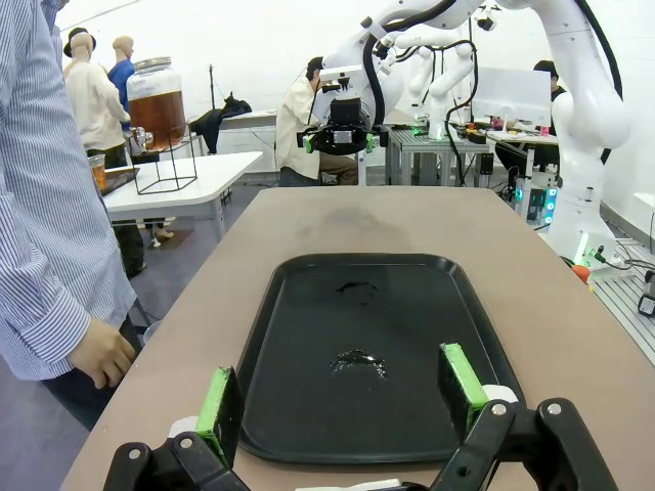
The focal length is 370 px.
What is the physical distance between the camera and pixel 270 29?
3375mm

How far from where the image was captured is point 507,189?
2.754 m

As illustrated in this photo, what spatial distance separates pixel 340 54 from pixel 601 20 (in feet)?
11.404

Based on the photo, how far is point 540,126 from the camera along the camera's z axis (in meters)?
2.258

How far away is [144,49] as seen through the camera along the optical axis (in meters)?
3.422

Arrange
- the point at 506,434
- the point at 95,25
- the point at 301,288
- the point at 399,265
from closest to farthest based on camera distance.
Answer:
the point at 506,434
the point at 301,288
the point at 399,265
the point at 95,25

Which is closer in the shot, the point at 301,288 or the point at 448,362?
the point at 448,362

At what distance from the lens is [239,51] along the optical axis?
3.495 meters

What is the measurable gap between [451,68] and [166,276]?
7.746 ft

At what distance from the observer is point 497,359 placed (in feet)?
1.168

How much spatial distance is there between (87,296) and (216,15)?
13.483 ft

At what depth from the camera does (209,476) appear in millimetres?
81

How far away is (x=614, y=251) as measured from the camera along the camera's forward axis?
2.380 feet

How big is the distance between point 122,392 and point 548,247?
69.5 centimetres

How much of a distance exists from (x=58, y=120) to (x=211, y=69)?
3.949 meters

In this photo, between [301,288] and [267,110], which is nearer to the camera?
[301,288]

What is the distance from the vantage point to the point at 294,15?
3305mm

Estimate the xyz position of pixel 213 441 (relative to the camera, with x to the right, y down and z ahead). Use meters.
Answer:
(-0.038, 0.055, 0.101)

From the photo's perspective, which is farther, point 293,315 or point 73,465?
point 293,315

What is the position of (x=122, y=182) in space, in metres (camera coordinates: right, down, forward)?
(-0.708, -0.274, 1.058)

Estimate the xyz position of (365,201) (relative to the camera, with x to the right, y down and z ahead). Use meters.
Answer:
(0.066, -0.145, 0.815)

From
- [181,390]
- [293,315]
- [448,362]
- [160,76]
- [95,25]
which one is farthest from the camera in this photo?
[95,25]

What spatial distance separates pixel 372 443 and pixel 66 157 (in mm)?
503
